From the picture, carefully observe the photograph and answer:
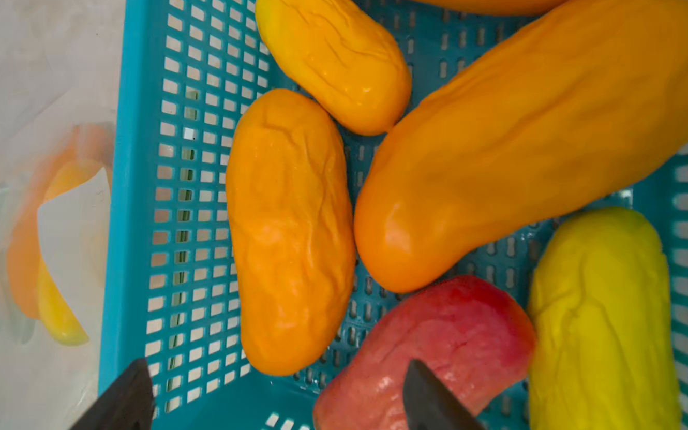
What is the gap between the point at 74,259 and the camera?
173 mm

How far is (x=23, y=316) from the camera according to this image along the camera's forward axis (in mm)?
334

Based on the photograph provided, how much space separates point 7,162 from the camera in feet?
1.123

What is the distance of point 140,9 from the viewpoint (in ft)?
0.476

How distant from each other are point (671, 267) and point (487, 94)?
105mm

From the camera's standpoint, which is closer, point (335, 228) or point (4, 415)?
point (335, 228)

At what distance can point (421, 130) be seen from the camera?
0.155m

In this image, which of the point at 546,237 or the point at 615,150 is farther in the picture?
the point at 546,237

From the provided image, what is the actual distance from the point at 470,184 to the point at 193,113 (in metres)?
0.143

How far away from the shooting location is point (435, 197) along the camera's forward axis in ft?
0.505

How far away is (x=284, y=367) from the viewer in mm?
196

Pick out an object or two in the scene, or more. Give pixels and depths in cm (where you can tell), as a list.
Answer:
- red mango [432, 362]
- teal basket [120, 159]: 14.9 cm

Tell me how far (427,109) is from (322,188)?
5.8 centimetres

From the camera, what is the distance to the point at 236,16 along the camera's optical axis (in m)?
0.199

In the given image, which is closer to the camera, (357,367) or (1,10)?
(357,367)

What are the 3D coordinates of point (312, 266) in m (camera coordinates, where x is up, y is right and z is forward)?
(-0.023, -0.017, 0.176)

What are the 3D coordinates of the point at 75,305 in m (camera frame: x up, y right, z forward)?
(-0.048, -0.151, 0.175)

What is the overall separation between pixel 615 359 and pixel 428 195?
0.087 metres
